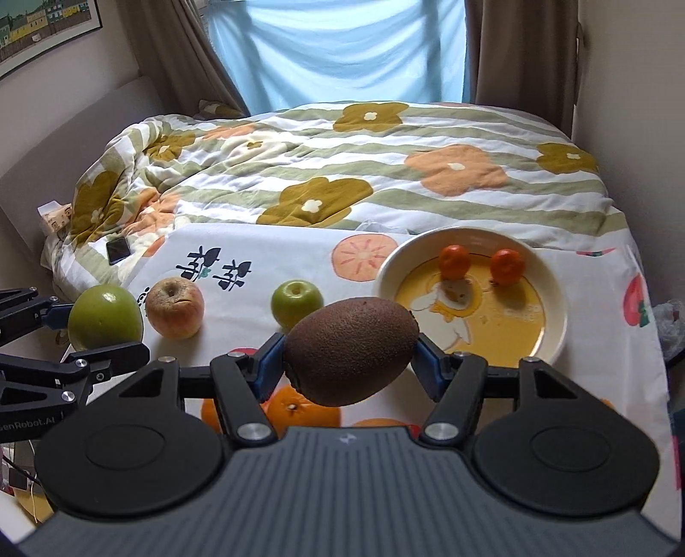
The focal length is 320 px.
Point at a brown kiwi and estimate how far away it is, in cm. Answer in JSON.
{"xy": [348, 348], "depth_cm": 11.7}
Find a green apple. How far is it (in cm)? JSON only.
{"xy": [296, 298], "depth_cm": 30.5}
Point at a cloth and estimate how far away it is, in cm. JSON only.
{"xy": [612, 352], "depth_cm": 24.3}
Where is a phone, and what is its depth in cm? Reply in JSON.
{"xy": [117, 248], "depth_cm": 82.8}
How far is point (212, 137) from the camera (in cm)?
115.0
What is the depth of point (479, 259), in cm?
35.3
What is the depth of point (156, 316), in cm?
29.8
